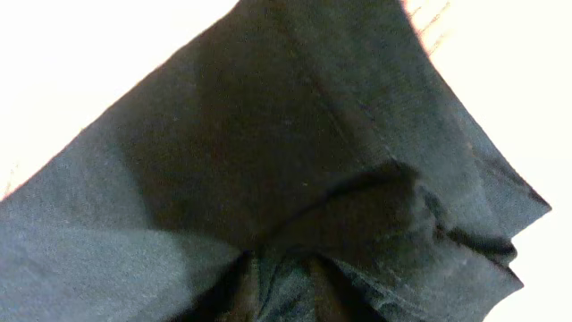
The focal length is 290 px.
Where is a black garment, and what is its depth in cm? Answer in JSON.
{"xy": [289, 184], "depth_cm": 10.1}
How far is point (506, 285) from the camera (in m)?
0.12
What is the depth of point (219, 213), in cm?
10.3
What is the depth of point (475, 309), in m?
0.12
